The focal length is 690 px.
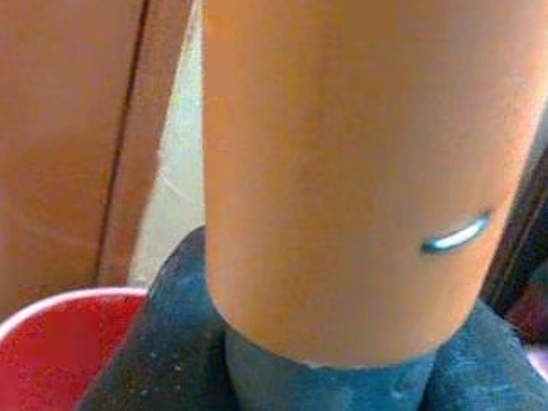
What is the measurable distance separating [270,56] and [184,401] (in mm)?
32

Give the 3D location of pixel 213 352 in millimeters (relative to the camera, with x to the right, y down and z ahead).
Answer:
(-6, 15, 67)

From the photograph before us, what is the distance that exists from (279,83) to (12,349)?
2.368 feet

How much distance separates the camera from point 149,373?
0.064 meters

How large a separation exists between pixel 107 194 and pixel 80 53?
6.60 inches

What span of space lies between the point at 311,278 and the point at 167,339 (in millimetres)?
19

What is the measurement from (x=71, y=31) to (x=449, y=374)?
0.573m

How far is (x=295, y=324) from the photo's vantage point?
2.23 inches

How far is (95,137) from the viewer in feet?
2.161

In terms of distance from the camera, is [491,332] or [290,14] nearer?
[290,14]

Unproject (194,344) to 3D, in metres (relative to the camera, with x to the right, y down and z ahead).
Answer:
(-0.008, 0.014, 0.067)

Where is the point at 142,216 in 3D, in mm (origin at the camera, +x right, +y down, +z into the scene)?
(-145, 13, 746)

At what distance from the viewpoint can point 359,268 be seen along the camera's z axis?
2.25 inches

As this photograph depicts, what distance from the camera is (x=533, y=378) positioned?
6.8 cm

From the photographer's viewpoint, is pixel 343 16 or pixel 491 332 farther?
pixel 491 332

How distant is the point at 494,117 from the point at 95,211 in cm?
69.8

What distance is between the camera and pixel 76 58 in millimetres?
599

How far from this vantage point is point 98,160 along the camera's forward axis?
678mm

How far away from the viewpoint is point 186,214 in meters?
0.764

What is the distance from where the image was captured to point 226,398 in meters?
0.066
